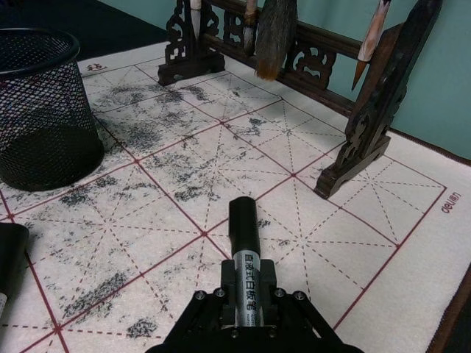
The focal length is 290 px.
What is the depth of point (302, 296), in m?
0.138
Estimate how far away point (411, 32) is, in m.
0.183
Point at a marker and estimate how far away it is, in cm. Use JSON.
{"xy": [243, 243], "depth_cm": 16.9}
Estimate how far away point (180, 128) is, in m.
0.303
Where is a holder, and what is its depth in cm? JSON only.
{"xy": [44, 111], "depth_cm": 19.6}
